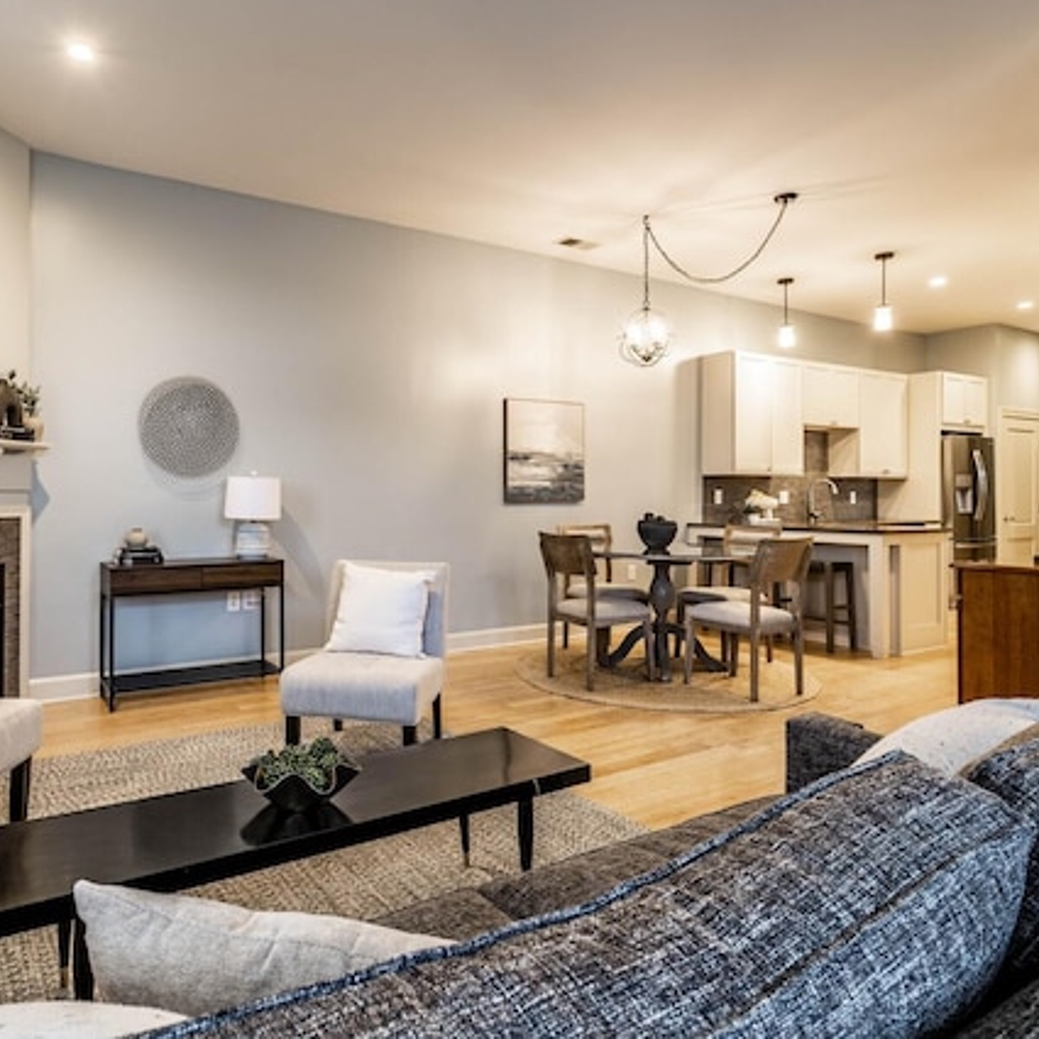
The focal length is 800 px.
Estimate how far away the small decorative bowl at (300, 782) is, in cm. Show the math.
Endpoints: (241, 771), (358, 775)
True span ≈ 27.7 cm
Apparent span = sqrt((358 - 241)^2 + (775 - 771)^2) = 117 px
Distance = focal length * true span / apparent span = 800 * 27.7 / 117 = 189.4 cm
